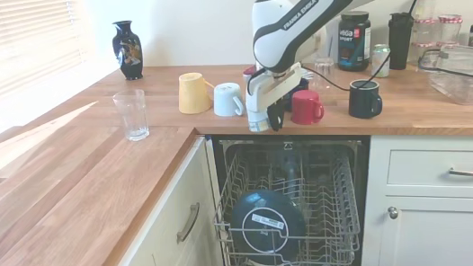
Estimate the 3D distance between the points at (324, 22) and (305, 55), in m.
0.12
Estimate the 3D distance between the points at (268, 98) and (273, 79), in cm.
4.8
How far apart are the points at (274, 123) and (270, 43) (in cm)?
30.8
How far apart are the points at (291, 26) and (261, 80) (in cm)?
20.6
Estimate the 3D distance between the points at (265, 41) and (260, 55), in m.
0.03
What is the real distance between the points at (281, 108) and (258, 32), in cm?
27.8
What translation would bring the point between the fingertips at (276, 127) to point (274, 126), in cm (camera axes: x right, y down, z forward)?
-0.6, -0.3, -1.2
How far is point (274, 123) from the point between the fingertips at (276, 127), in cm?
2.3
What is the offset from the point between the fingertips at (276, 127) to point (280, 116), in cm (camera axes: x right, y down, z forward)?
0.8, -3.0, -2.1
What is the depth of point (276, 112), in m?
0.94
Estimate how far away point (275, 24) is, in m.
0.69
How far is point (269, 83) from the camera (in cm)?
86.7
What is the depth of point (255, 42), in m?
0.73
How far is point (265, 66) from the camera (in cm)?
73.5
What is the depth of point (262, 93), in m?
0.85
